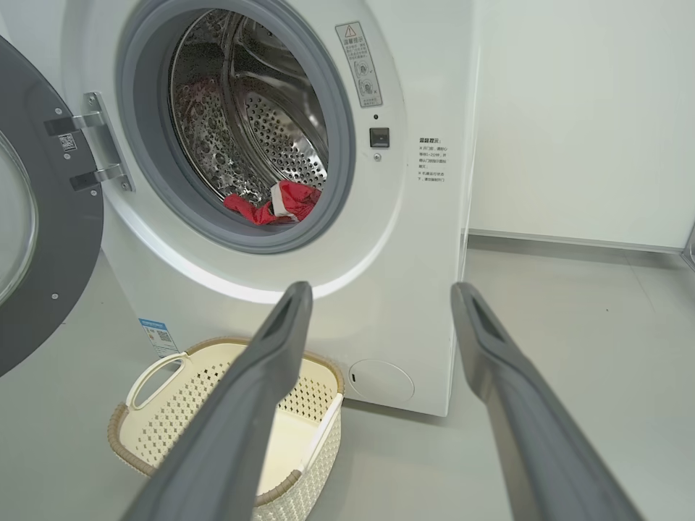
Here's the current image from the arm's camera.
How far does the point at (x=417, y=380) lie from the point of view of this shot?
Roughly 50.2 cm.

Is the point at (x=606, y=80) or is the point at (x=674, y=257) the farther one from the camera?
The point at (x=674, y=257).

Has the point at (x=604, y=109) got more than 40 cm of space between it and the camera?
Yes.

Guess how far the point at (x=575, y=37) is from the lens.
Roughly 65.4 cm.

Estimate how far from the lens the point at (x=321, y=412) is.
Roughly 55.2 cm.

